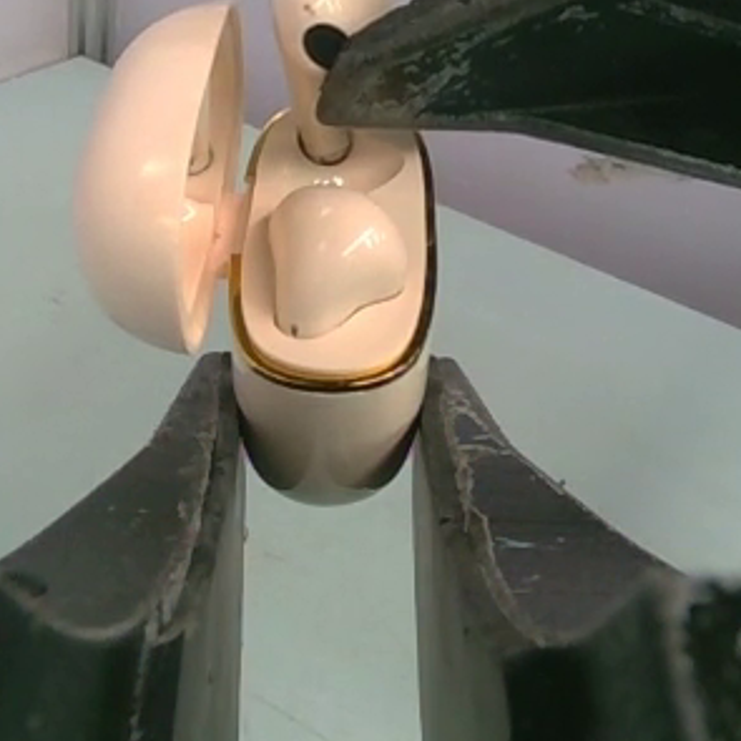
### Does the whitish earbud at <335, 244> measure less than 2.7 cm from side to side? Write 1 for yes and 0 for no.
1

